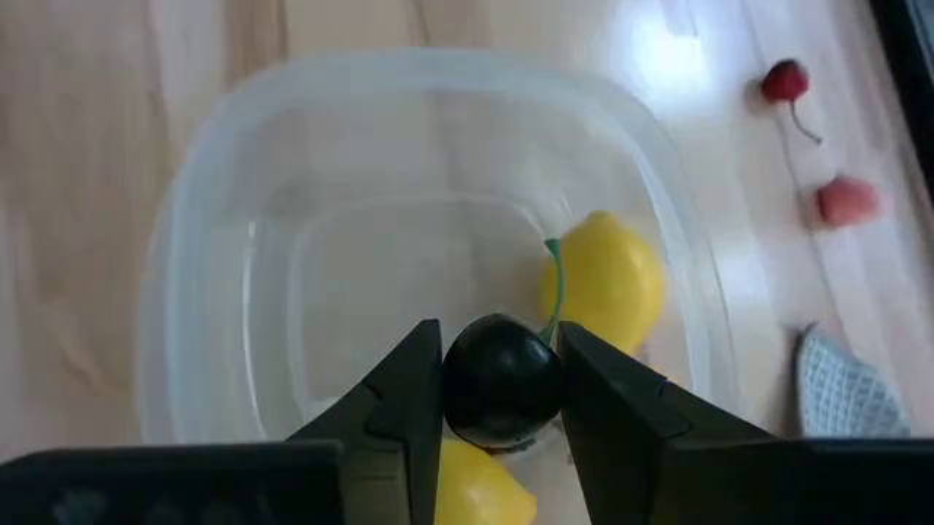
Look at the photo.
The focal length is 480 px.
With respect to the camera, is the yellow lemon at pixel x=615, y=274 moved farther or closer when it's brought to the dark cherry at pixel x=504, y=381?
[a] closer
[b] farther
Answer: a
Relative to where the yellow lemon at pixel x=615, y=274 is in the frame, is the dark cherry at pixel x=504, y=381 up or down?
[a] up
[b] down
Answer: b
Do you think the dark cherry at pixel x=504, y=381 is narrow enough for the gripper fingers if they open to 5cm?
[a] Yes
[b] No
Answer: a
